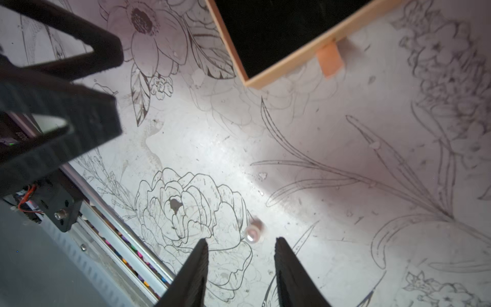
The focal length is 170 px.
In the camera picture, the vertical way to aim at the drawer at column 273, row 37 is up.
The left/right displacement of the drawer relative to the tool tip is 0.7 inches right.
Counting only the direction the gripper points, the drawer is ahead of the jaw tips by 1.9 inches.
